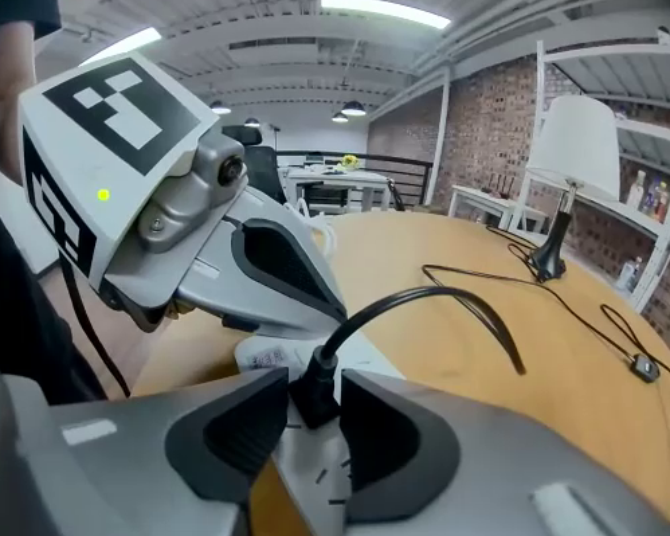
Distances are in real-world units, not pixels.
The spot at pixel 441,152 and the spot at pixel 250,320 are 3486 millimetres apart.
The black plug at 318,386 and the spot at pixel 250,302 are 61 millimetres apart.
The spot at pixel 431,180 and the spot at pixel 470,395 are 3426 millimetres apart.
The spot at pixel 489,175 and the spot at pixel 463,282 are 2461 millimetres apart.
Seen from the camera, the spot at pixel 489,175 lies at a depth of 1859 millimetres.
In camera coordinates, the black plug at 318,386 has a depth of 75 millimetres.
